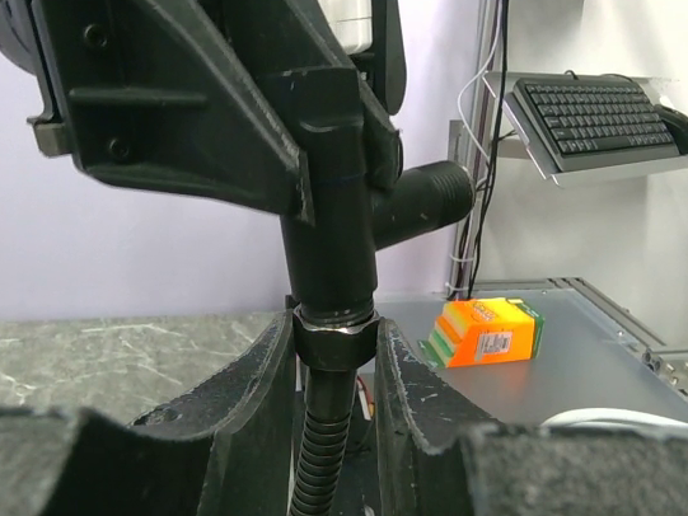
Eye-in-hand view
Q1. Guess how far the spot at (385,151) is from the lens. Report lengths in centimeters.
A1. Roughly 12.7 cm.

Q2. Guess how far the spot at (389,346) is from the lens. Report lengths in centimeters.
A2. Roughly 11.6 cm.

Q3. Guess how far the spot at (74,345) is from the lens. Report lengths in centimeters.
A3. Roughly 72.2 cm.

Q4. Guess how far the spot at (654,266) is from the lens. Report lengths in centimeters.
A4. Roughly 104.7 cm.

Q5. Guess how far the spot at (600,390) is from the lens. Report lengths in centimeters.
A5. Roughly 64.1 cm.

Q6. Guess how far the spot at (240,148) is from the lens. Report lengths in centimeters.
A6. Roughly 11.6 cm.

